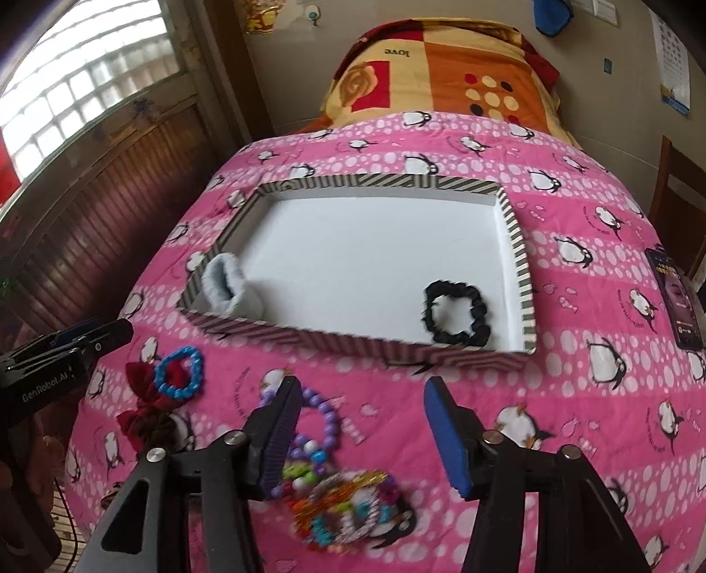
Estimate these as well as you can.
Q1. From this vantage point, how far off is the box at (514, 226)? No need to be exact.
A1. 242 mm.

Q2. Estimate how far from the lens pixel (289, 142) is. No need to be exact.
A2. 510 mm.

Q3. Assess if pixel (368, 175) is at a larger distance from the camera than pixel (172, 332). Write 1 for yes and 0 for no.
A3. 1

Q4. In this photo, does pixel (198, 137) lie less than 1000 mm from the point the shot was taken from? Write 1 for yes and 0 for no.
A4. 1

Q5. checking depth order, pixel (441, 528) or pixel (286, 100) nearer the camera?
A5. Pixel (441, 528).

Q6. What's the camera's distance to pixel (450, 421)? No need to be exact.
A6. 80 mm.

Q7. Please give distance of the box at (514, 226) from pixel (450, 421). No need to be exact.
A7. 232 mm.

